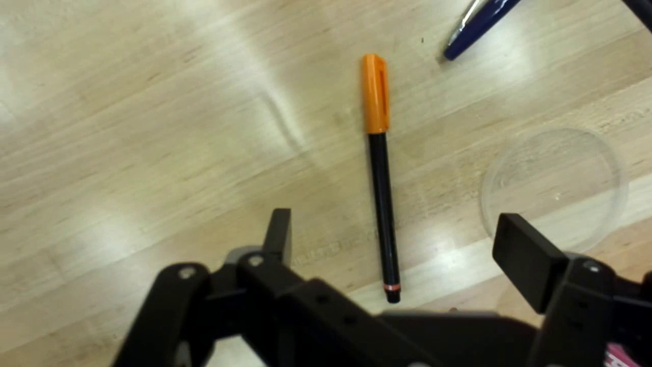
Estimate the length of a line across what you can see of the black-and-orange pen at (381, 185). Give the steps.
True size ≈ 14.3 cm
Edge pixels: (373, 54), (389, 301)
Apparent size = √((389 - 373)² + (301 - 54)²) = 248 px
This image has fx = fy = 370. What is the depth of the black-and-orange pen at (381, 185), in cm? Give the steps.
Depth = focal length · true size / apparent size = 370 · 14.3 / 248 = 21.3 cm
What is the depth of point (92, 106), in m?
0.209
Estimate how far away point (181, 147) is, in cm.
21.4
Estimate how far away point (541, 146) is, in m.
0.212
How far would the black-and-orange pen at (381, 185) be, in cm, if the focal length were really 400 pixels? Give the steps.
Depth = focal length · true size / apparent size = 400 · 14.3 / 248 = 23.1 cm
